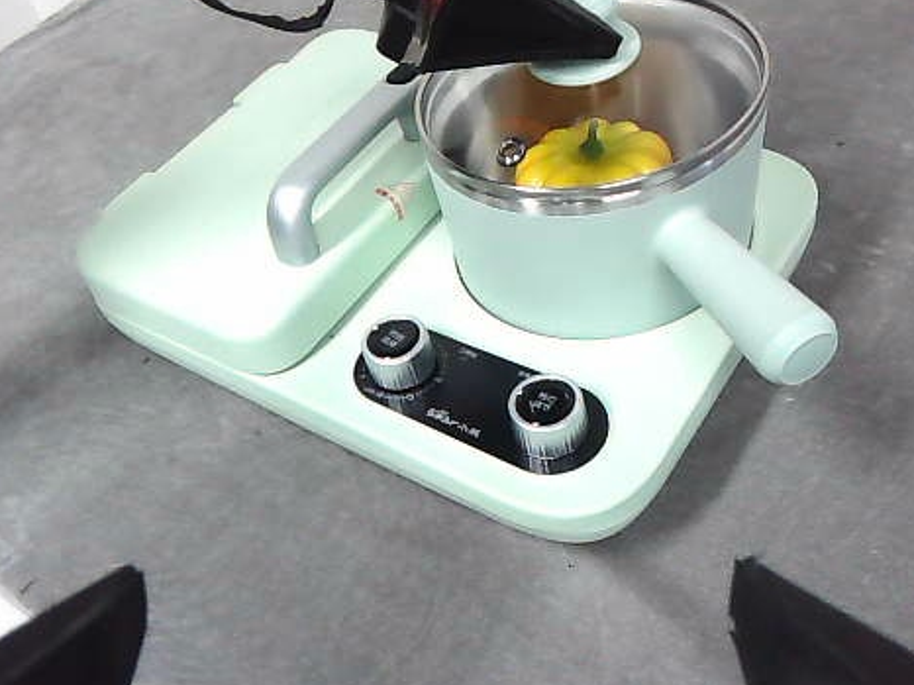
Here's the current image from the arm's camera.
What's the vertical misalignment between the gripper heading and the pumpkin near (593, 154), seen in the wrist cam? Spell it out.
two centimetres up
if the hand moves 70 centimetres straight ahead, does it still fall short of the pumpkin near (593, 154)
no
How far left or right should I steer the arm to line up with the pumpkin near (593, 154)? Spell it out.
seven centimetres right
